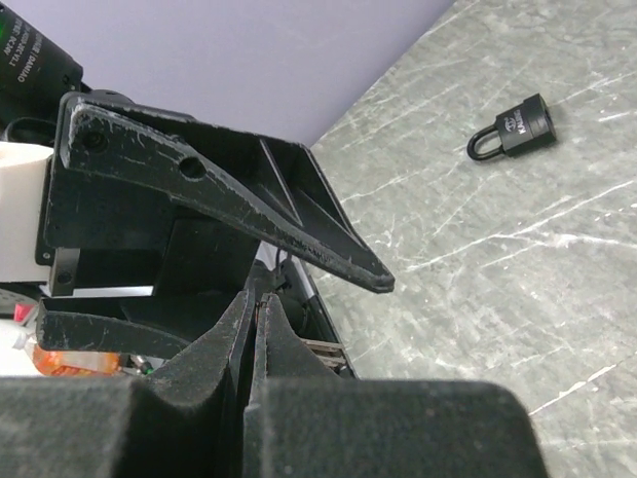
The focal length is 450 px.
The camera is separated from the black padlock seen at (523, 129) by 0.471 m.
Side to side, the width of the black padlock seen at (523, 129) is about 0.050 m.
